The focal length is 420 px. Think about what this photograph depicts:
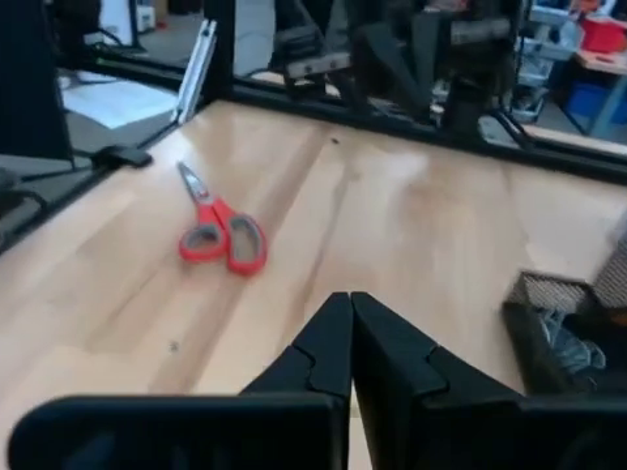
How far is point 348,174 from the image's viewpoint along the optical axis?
492 mm

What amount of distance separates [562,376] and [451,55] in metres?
0.255

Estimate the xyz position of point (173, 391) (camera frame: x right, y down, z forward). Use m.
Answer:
(-0.082, 0.091, 0.245)

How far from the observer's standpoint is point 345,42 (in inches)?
12.56

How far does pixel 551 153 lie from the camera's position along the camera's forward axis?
0.584 m

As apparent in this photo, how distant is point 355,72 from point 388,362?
0.977 feet

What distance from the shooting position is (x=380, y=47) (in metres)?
0.301

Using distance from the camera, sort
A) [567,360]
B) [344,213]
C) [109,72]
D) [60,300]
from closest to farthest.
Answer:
[567,360]
[60,300]
[344,213]
[109,72]

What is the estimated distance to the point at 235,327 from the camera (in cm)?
29.0

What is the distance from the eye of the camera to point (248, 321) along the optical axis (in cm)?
29.6

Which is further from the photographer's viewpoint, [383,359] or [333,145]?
[333,145]

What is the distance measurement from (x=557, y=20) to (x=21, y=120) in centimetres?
225.5

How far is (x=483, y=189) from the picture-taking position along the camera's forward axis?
1.658 feet

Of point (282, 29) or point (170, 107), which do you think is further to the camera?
point (170, 107)

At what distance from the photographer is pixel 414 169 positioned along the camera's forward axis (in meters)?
0.527

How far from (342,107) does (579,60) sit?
1.637 m

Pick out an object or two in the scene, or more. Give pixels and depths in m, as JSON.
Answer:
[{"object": "scissors", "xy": [218, 229], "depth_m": 0.352}]

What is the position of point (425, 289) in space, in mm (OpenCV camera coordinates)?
(91, 44, 348)
